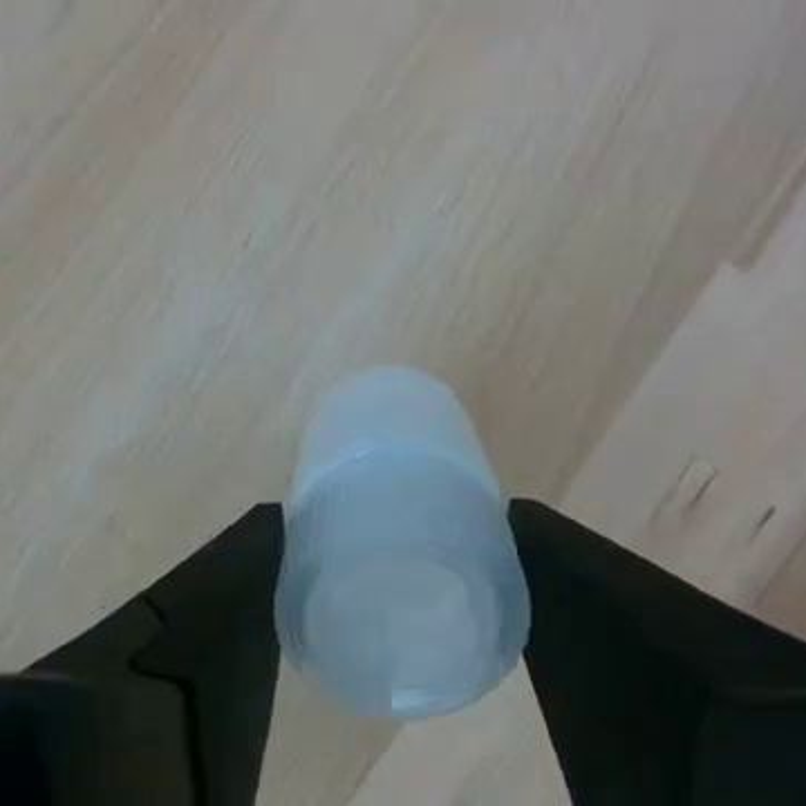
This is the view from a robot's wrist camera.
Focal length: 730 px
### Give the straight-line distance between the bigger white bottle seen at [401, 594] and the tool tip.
It's 2.3cm.

